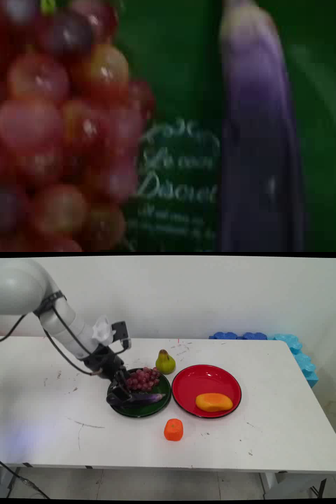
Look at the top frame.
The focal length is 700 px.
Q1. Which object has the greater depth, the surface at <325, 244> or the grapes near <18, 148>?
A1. the surface at <325, 244>

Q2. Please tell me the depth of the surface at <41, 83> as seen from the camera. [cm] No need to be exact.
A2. 25 centimeters

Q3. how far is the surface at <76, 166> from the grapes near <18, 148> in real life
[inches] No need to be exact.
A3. 1 inch

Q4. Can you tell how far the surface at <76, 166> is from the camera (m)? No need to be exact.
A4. 0.26 meters

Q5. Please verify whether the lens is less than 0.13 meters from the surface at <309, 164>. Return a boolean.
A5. false

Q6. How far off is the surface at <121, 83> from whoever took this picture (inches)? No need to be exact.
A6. 11 inches

